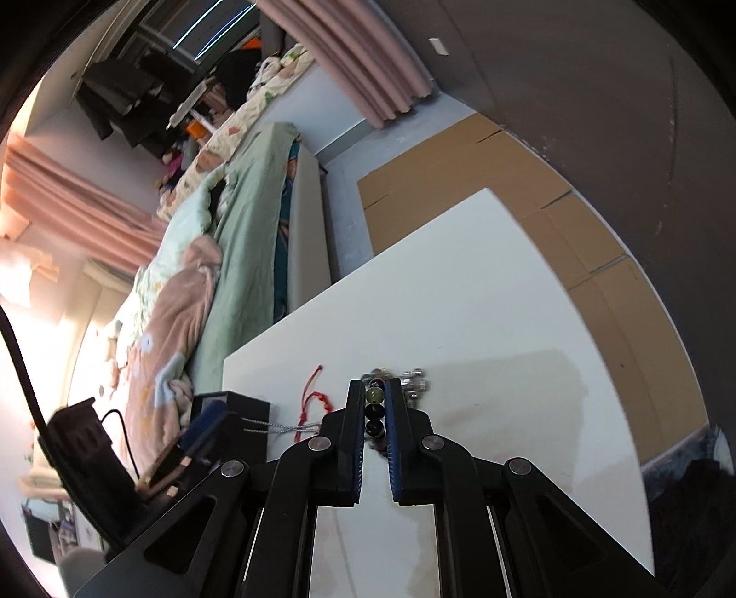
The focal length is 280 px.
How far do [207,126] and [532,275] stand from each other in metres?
1.914

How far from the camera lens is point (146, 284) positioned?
0.963 m

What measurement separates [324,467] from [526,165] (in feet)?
3.282

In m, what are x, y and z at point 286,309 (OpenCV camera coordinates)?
(-0.206, -0.018, 0.661)

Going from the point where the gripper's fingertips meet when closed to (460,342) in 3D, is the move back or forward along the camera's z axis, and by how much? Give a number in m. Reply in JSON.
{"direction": "forward", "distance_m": 0.079}

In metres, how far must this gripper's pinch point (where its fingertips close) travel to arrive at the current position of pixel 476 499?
0.078

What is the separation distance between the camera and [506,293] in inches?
7.77

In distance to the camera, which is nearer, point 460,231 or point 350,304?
point 460,231

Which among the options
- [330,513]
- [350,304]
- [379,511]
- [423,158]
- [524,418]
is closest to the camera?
[524,418]

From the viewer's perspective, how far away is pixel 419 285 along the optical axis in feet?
0.823

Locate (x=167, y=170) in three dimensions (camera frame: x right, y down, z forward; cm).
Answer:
(-183.2, -130.9, 179.7)

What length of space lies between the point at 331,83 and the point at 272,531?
1722 millimetres

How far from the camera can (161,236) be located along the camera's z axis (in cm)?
157.0

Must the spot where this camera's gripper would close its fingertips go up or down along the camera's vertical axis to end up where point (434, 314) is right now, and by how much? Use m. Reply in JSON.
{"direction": "up", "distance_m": 0.039}

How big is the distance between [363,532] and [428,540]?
0.059 m

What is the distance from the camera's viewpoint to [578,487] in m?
0.115

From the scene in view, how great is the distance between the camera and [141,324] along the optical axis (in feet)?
3.181

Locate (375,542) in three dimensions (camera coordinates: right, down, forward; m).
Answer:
(0.002, 0.183, 0.177)

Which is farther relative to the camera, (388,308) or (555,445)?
(388,308)

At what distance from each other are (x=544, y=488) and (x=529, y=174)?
0.942 metres

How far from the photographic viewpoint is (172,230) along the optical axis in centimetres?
82.5

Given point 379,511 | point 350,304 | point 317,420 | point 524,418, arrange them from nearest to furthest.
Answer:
point 524,418 → point 379,511 → point 317,420 → point 350,304

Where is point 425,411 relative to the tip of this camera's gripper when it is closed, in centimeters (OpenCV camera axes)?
(3.9, 3.4, 7.5)

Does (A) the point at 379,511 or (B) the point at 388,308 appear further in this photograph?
(B) the point at 388,308

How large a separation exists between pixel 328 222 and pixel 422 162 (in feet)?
1.606

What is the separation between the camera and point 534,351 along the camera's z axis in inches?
6.68

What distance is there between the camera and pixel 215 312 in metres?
0.531
